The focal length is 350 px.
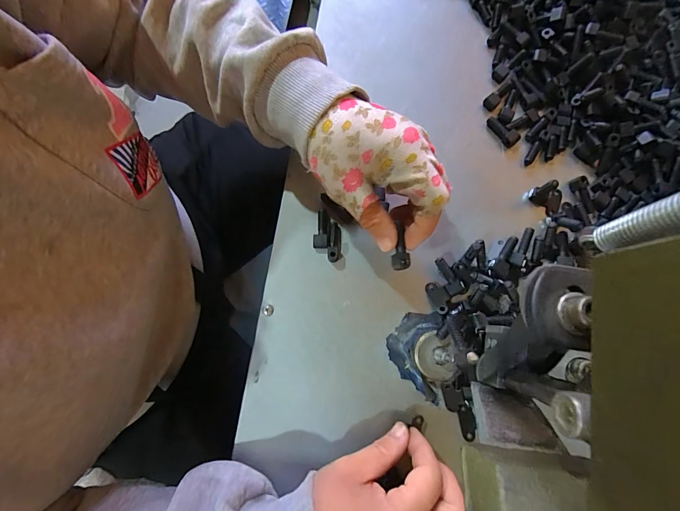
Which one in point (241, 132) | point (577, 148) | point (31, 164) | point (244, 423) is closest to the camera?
point (31, 164)

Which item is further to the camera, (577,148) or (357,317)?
(577,148)

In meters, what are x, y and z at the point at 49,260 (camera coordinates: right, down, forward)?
(-0.187, 0.003, 0.223)

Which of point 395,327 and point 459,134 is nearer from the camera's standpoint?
point 395,327

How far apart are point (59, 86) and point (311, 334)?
23.9 cm

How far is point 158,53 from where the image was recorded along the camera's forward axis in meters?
0.266

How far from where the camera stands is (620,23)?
334mm

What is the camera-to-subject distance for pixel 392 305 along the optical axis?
1.005 ft

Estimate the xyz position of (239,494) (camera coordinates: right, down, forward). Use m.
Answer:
(-0.068, 0.161, 0.233)

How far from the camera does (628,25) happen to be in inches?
13.17

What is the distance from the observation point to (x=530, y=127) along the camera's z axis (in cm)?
34.1

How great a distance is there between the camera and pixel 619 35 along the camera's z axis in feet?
1.100

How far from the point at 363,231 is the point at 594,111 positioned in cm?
25.2

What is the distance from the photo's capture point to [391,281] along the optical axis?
0.310 m

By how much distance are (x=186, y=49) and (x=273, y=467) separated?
33.1cm

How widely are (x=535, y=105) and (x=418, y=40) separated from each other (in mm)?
137

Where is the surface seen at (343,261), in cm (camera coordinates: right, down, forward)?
(0.4, 0.6, 31.3)

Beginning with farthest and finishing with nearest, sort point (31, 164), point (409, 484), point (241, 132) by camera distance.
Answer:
point (241, 132)
point (409, 484)
point (31, 164)

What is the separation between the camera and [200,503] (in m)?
0.237

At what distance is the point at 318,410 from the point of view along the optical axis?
0.951 ft

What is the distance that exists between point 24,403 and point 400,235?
0.258 m

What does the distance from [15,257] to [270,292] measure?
6.67 inches

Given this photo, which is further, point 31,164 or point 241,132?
point 241,132
